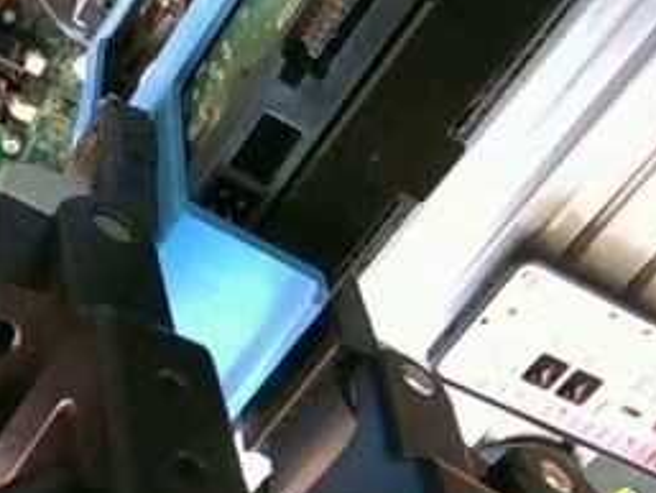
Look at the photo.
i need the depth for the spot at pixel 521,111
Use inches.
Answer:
Around 18.1 in.
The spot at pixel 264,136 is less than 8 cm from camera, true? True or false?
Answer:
False.
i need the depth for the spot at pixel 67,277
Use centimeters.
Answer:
Around 10.2 cm.
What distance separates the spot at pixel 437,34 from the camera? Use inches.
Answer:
Around 4.9 in.
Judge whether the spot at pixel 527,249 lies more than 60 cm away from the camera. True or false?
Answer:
False.
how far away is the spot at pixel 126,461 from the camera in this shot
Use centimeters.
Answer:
Around 7.6 cm.
